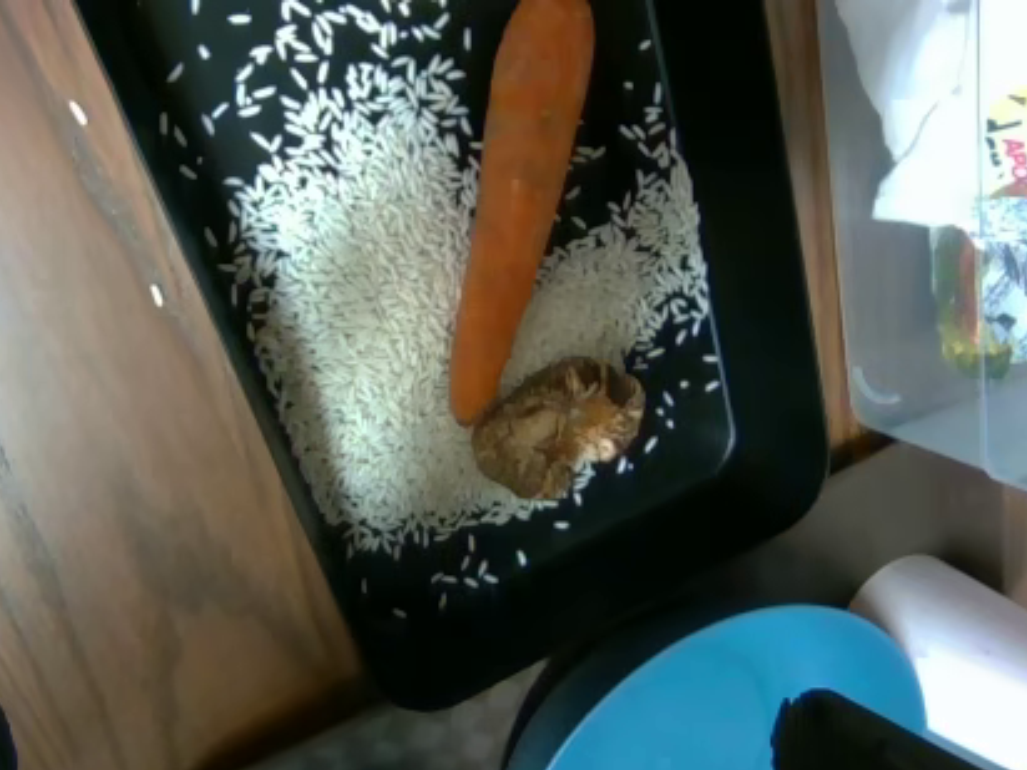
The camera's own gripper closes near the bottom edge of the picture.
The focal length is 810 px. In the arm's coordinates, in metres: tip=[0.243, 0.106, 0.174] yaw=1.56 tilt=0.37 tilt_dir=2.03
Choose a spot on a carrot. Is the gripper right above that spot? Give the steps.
Carrot: pixel (549, 38)
Going straight down, the gripper lands at: (210, 399)
Error right in the picture ~ 0.099 m
Error up in the picture ~ 0.107 m
Picture right, in the arm's axes = (cos(yaw), sin(yaw)) = (cos(1.56), sin(1.56)) = (0.011, 1.000)
Picture up, in the arm's axes = (-sin(yaw), cos(yaw)) = (-1.000, 0.011)
Move = error right * picture right + error up * picture up = 0.099 * (0.011, 1.000) + 0.107 * (-1.000, 0.011) = (-0.106, 0.100) m
New position = tip + move = (0.243, 0.106) + (-0.106, 0.100) = (0.137, 0.206) m
Distance to move = sqrt((-0.106)**2 + 0.100**2) = 0.146 m
Lined up (within 0.02 m)? 0.146 >= 0.02, so no
